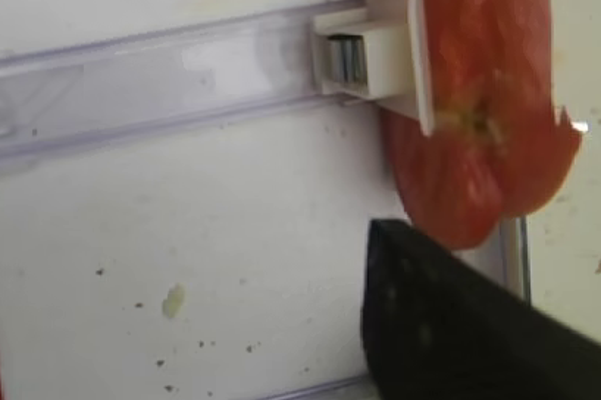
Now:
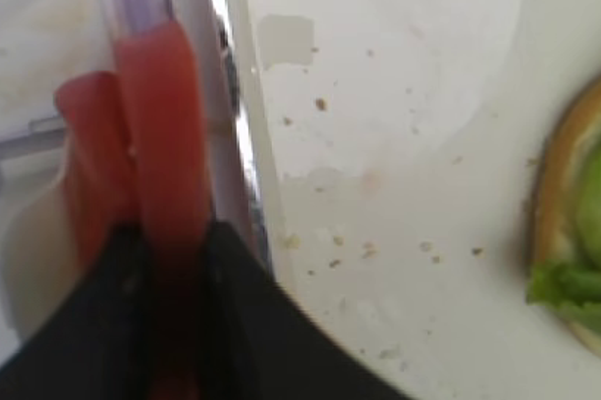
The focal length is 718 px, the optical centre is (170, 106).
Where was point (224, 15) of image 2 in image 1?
out of view
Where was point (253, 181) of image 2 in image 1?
hidden
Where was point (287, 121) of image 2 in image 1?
hidden
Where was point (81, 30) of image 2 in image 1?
out of view
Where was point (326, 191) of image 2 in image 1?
hidden
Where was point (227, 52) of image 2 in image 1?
out of view
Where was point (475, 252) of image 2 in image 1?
out of view
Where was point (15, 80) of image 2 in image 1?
out of view
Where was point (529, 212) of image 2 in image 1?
out of view
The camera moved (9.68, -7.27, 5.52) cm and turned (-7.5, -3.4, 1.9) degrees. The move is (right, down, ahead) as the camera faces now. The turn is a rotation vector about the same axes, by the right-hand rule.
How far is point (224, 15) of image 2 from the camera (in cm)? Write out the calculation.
Match in image 1: out of view, so can't triangulate
Estimated depth ≈ 16.8 cm
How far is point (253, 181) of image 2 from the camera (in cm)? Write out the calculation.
Match in image 1: hidden, so can't triangulate
Estimated depth ≈ 18.1 cm
